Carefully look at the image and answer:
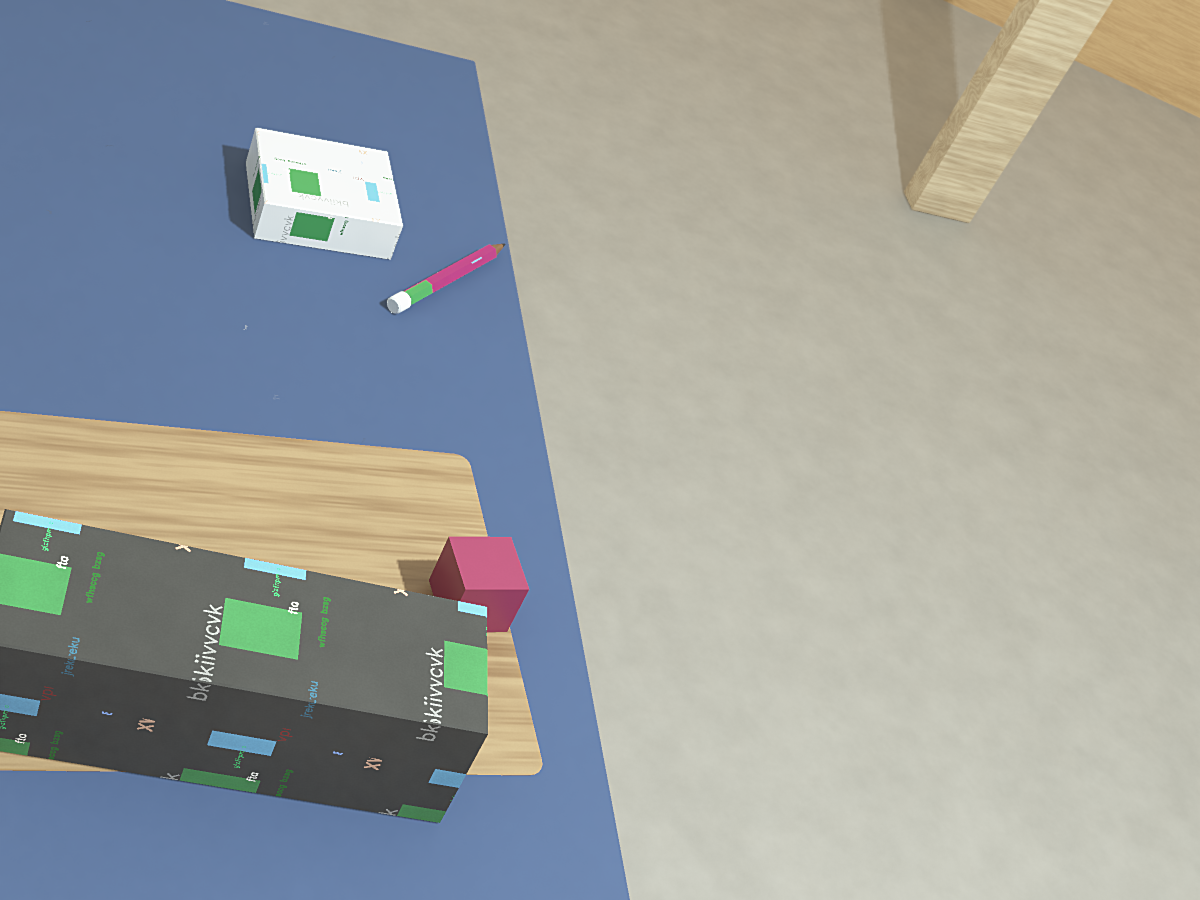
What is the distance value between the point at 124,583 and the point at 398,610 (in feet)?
0.377

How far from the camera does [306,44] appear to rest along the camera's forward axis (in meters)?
1.132

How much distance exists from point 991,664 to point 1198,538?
21.77 inches

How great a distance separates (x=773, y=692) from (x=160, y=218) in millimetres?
1106

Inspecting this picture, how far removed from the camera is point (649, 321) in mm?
2292

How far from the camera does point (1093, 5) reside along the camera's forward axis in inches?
100.61

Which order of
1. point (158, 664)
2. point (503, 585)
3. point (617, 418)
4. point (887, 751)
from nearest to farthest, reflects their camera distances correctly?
point (158, 664) < point (503, 585) < point (887, 751) < point (617, 418)

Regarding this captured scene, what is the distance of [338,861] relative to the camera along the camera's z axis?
2.274 feet

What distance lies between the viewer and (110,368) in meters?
0.847

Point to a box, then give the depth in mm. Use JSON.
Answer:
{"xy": [322, 194], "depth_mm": 971}

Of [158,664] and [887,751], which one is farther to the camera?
[887,751]

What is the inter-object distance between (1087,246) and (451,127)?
2.067 metres

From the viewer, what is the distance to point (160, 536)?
2.562 ft

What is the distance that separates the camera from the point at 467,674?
2.293 feet

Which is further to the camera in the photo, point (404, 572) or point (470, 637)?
point (404, 572)

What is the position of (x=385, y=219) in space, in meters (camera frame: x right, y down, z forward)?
(-0.127, -0.136, 0.976)

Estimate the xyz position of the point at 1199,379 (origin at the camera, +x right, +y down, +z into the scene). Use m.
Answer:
(0.998, -0.117, 2.750)

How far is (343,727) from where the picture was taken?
67.3 centimetres

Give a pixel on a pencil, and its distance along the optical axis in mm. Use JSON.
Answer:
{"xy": [442, 278], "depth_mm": 986}
